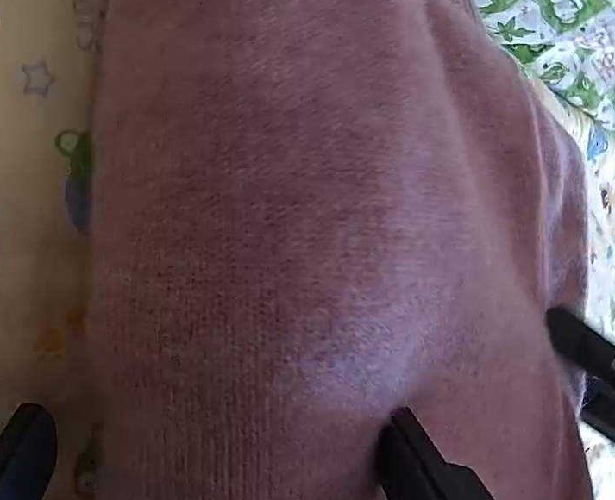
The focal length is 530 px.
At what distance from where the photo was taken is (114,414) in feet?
0.290

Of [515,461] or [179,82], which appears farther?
[515,461]

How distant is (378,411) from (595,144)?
1.356ft

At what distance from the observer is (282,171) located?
0.096 metres

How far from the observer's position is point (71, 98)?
12.3 cm

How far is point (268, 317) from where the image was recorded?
8.8 centimetres

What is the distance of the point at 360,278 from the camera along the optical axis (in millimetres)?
100

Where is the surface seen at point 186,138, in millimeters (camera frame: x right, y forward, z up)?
(-22, 94, 21)

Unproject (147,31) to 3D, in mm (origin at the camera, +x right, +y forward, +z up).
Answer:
(-32, 101, 46)

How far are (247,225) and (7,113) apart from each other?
0.071m

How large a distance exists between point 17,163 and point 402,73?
94 mm

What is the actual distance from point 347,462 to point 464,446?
52 millimetres

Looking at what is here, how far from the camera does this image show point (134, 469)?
0.083m

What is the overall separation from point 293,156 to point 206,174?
0.65 inches

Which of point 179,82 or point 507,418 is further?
point 507,418

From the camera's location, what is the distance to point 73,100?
0.404 ft

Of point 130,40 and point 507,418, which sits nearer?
point 130,40

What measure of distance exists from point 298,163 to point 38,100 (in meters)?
0.071

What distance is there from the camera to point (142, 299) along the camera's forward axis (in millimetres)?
89

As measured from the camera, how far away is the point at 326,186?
9.9 centimetres

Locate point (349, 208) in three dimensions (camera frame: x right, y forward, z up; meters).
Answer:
(0.008, 0.101, 0.008)
